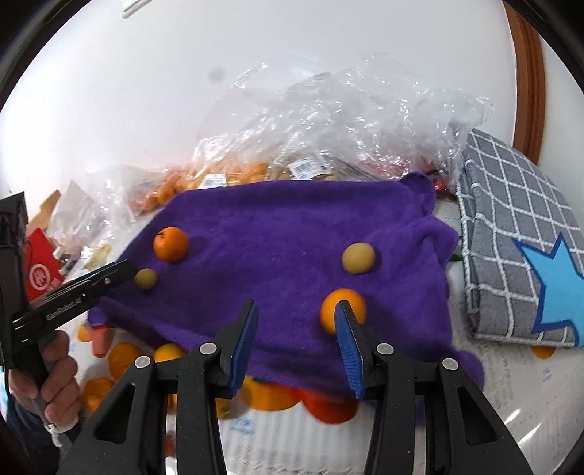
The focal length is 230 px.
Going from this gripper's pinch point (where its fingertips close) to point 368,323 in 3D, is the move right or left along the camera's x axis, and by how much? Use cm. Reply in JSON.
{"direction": "right", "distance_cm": 5.2}

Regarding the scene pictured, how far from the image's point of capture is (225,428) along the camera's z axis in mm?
110

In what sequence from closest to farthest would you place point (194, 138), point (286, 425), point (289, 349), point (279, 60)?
point (286, 425) → point (289, 349) → point (279, 60) → point (194, 138)

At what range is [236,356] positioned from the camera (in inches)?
2.89

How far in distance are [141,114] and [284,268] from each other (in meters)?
0.495

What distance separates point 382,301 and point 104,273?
0.237 metres

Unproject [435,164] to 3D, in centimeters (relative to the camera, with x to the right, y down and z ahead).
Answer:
(17.8, -10.6, 23.0)

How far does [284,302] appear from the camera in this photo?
18.0cm

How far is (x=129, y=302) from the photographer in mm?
196

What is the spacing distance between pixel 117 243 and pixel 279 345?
0.352 m

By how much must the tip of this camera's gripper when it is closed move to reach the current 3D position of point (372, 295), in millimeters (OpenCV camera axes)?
(60, 1, 40)

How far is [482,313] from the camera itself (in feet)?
0.382

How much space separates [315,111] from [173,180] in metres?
0.300

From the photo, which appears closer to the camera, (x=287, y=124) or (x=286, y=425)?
(x=286, y=425)

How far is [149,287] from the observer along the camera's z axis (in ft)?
0.679

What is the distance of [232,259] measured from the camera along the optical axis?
229mm

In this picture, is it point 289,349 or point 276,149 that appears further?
point 276,149

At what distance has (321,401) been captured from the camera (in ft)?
0.397

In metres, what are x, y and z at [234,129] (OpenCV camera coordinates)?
(-0.108, -0.211, 0.349)

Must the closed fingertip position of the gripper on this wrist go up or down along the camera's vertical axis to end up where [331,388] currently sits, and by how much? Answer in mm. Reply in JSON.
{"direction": "down", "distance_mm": 47}

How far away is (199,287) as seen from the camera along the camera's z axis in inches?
8.11

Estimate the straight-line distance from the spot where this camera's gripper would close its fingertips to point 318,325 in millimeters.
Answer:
40

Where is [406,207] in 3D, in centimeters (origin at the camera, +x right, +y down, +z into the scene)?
(11.6, -4.3, 21.3)

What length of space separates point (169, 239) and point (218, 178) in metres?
0.158

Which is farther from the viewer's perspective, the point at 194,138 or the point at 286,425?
the point at 194,138

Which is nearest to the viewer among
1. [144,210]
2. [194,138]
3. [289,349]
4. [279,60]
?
[289,349]

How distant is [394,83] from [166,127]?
17.56 inches
